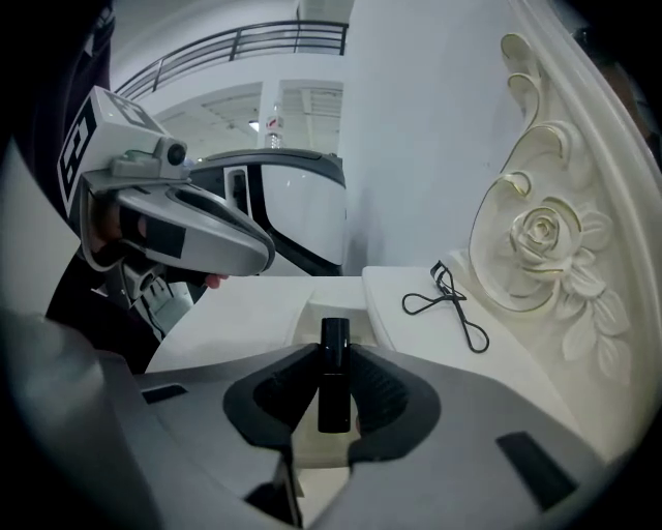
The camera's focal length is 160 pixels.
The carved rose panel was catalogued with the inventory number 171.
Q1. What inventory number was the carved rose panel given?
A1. 171

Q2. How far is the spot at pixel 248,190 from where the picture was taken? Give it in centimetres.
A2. about 37.3 centimetres

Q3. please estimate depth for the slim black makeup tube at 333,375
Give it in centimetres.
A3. about 9.7 centimetres

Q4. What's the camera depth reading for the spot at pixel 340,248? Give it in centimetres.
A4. about 61.5 centimetres

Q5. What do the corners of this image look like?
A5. Dark and rounded off

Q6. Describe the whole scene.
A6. A gripper holds a dark, slim, upright object above a white surface, with a pair of black-framed glasses lying to the right. A cream panel with a carved rose and leaves rises on the right, while another grey handheld device with a black-and-white marker is on the left. Behind them are white walls and a dark upper railing.

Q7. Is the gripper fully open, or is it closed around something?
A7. It is closed around something.

